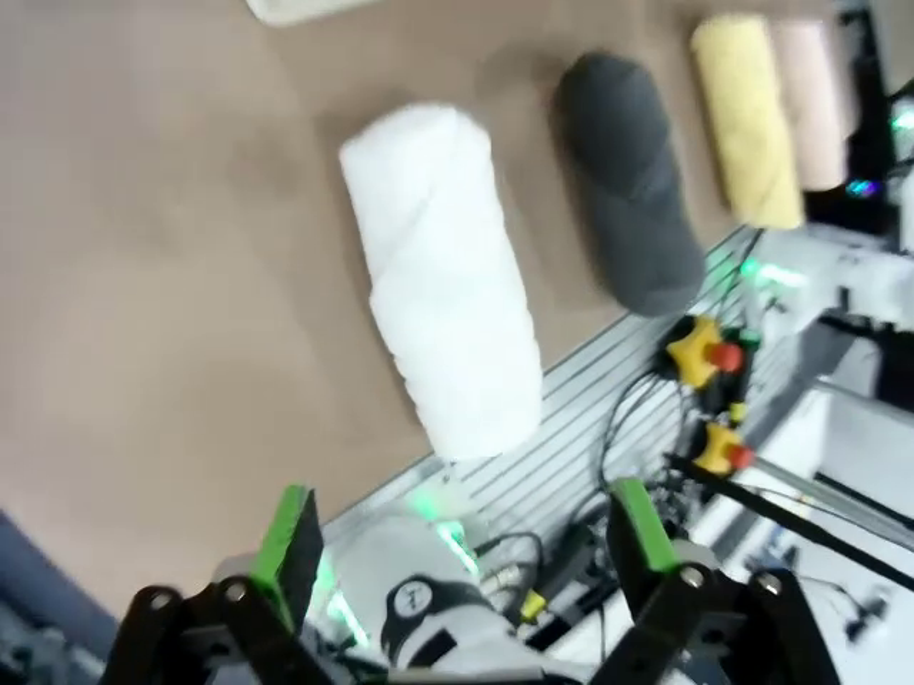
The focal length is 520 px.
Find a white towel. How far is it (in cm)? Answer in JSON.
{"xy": [449, 298], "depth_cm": 27.3}
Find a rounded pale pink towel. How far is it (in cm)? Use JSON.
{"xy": [814, 100], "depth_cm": 44.9}
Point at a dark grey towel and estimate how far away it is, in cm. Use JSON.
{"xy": [610, 107], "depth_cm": 30.3}
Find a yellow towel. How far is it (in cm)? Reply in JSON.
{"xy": [731, 43], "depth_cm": 36.4}
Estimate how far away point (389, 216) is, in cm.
25.6
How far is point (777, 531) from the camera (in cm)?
109.4
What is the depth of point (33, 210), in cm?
21.1
